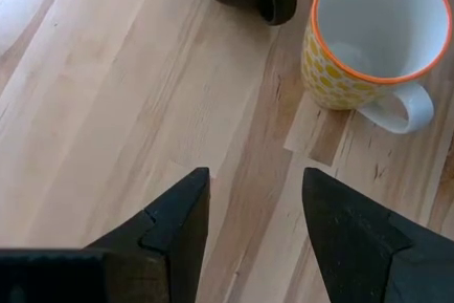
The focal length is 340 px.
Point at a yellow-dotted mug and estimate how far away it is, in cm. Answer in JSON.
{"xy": [378, 34], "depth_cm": 27.0}
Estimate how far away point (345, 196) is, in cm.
8.3
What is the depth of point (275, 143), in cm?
29.8
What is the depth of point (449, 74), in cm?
30.3
